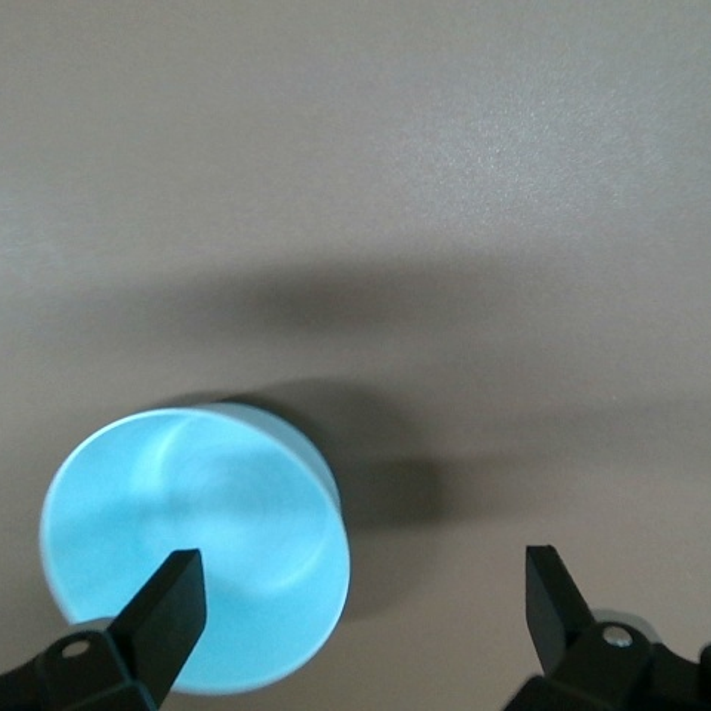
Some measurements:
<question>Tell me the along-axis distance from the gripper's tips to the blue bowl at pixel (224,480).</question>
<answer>9.9 centimetres.</answer>
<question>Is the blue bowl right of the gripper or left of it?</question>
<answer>Left.</answer>
